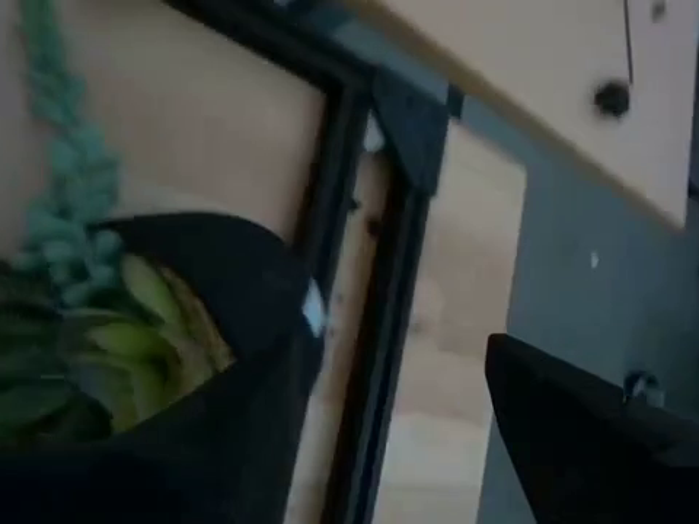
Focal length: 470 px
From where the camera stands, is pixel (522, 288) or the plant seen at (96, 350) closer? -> the plant seen at (96, 350)
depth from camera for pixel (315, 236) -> approximately 9.8 inches
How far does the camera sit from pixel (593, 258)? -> approximately 66.9 inches
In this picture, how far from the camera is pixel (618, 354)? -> approximately 69.8 inches
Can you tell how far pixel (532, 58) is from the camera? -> approximately 14.7 inches
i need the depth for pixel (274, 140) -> approximately 9.7 inches
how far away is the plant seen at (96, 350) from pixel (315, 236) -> approximately 4.9 inches
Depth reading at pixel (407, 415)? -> approximately 11.7 inches
